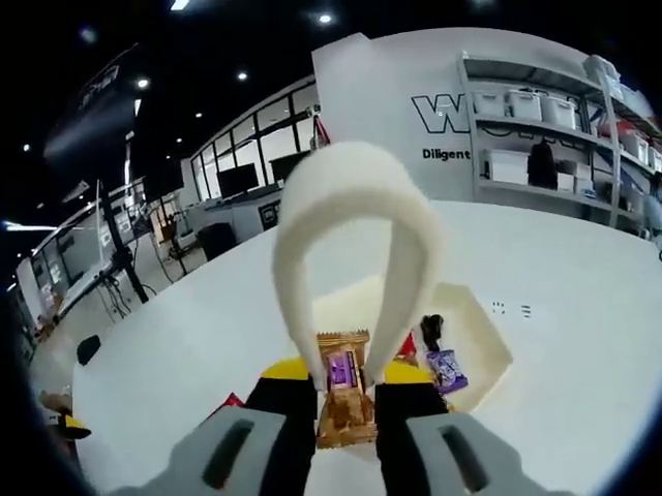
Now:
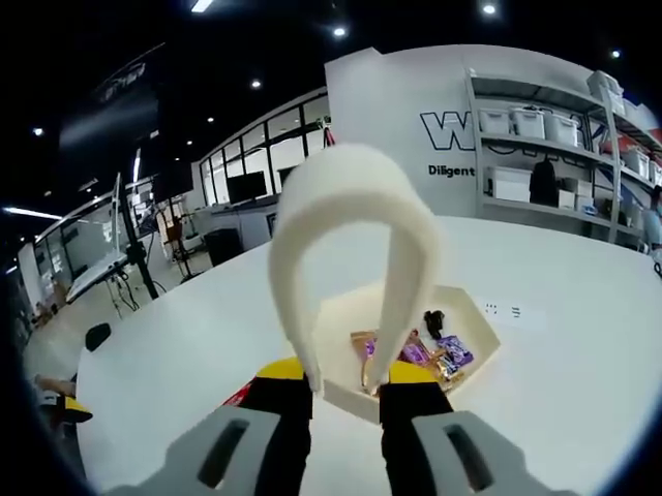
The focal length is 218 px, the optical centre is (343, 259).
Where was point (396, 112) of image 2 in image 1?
[387, 96]
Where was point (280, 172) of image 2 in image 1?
[272, 162]
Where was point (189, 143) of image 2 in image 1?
[179, 140]
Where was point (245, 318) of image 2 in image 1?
[224, 325]
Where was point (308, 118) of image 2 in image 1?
[298, 107]
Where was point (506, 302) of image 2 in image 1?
[515, 299]
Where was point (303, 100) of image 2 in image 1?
[292, 90]
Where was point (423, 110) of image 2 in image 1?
[415, 93]
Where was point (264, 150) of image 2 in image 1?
[254, 142]
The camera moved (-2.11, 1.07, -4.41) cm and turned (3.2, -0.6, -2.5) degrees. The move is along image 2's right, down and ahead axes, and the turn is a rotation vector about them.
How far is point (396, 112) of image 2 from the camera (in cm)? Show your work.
In image 1: (387, 96)
Lens distortion: too large to triangulate
Depth ≈ 194.1 cm
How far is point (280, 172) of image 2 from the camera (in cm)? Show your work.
In image 1: (272, 162)
Lens distortion: too large to triangulate
Depth ≈ 338.5 cm
